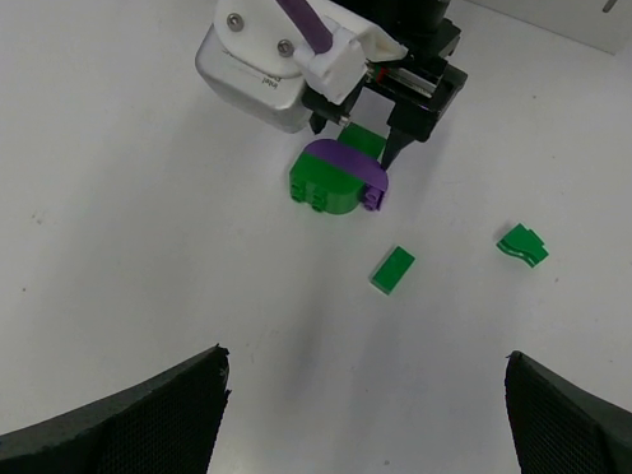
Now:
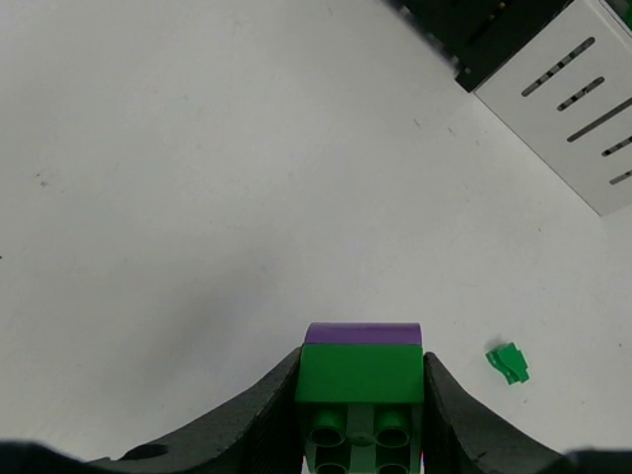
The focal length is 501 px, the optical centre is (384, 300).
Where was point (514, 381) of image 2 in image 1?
[535, 262]
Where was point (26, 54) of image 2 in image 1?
out of view
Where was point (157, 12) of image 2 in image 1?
[89, 42]
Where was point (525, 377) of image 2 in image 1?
[544, 255]
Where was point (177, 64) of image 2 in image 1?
[118, 80]
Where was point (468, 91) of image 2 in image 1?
out of view
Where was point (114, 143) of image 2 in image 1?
[84, 168]
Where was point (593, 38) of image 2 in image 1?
out of view
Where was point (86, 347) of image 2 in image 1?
[105, 341]
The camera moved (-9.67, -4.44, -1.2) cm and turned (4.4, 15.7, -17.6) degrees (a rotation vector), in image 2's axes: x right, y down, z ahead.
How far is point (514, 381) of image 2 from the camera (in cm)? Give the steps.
Same point in image 1: (535, 262)
Lens distortion: small
With the camera's turn undone = (535, 262) rotated by (-4.4, -15.7, 17.6) degrees = (394, 326)
Parallax in x = 394 − 514 = -120 px
Pixels from centre = 394 − 384 = 10 px
Depth = (focal length × move right − pixels from centre × move ahead) / parallax = (501 × (-9.67) − 10 × (-1.2)) / (-120) = (-4844.67 − (-12)) / (-120) = -4832.67 / (-120) = 40.3 cm
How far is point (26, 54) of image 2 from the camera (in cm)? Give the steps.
Same point in image 1: out of view, so can't triangulate
Depth by eye ≈ 28.7 cm
